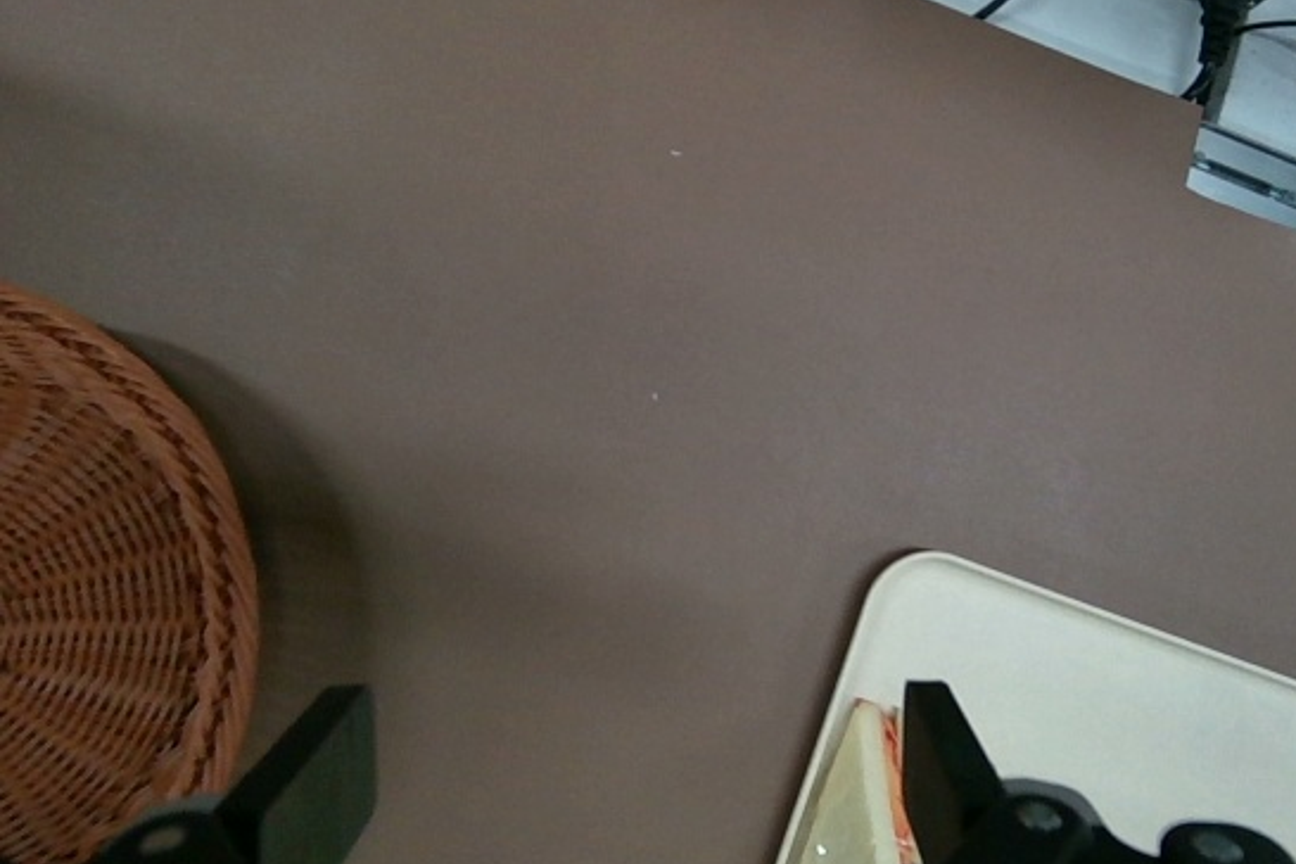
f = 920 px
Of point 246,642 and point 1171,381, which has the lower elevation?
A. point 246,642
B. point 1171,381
B.
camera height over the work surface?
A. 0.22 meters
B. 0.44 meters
B.
